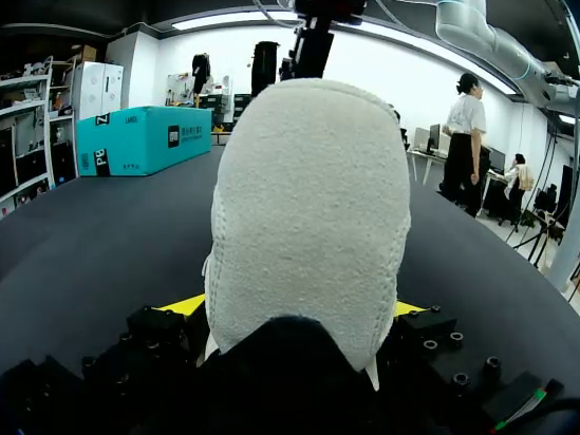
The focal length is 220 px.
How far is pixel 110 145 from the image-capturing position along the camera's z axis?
1.239ft

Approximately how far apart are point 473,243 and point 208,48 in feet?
12.625

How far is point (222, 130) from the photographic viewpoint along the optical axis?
2.646 m

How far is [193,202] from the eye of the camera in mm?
298

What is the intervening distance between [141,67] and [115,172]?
11.428 ft

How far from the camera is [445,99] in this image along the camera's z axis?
263.5cm

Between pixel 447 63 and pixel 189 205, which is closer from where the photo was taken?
pixel 189 205

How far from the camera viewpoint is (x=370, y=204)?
0.197ft

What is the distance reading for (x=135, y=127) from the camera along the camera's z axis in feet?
1.194

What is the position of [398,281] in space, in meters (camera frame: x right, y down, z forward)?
(0.093, 0.055, 0.170)

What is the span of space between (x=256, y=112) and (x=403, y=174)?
0.162ft

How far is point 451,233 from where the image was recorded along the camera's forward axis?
264 mm

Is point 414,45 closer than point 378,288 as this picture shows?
No

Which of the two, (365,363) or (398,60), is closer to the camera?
(365,363)

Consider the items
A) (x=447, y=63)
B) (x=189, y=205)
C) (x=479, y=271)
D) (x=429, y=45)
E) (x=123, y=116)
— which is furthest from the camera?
(x=447, y=63)

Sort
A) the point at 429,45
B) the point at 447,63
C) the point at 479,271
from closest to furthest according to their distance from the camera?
the point at 479,271
the point at 429,45
the point at 447,63

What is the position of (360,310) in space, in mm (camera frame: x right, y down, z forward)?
(21, 28, 61)

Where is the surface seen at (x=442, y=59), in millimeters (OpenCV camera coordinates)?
(2501, -2591, 2317)

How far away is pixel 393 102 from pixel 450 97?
1.189 meters

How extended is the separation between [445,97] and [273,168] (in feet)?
13.513

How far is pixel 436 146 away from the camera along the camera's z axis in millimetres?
2504

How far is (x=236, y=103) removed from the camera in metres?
2.548

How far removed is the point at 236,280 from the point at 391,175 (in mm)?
56
